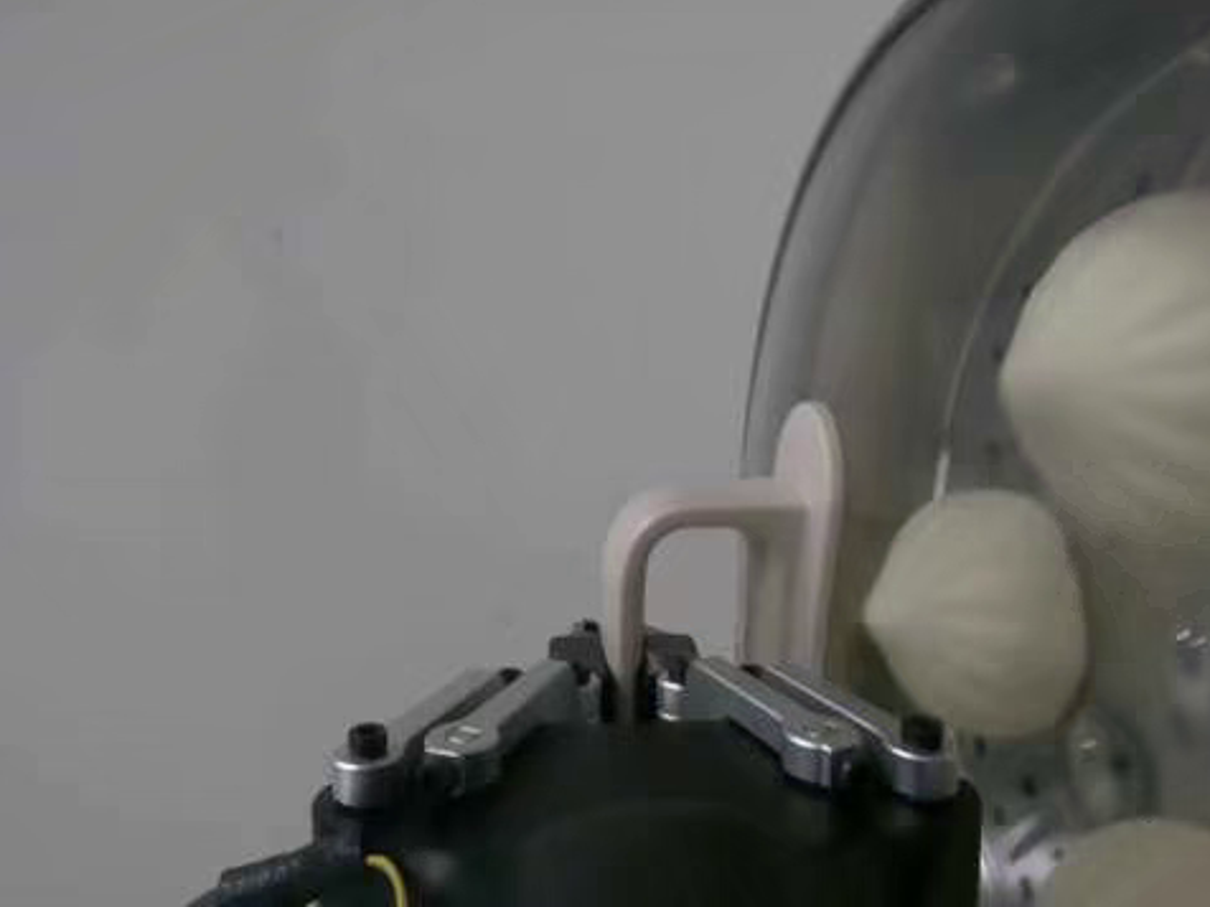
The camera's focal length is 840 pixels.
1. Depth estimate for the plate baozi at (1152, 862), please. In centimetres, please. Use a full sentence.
The distance from the camera to the plate baozi at (1152, 862) is 17.3 centimetres.
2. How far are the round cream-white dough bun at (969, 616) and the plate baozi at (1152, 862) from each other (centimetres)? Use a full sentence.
The real-world distance between the round cream-white dough bun at (969, 616) and the plate baozi at (1152, 862) is approximately 7.7 centimetres.
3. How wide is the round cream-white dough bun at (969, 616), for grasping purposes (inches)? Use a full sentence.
For the round cream-white dough bun at (969, 616), the width is 2.3 inches.
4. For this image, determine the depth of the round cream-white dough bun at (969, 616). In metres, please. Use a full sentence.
Along the camera's viewing axis, the round cream-white dough bun at (969, 616) is 0.239 metres out.
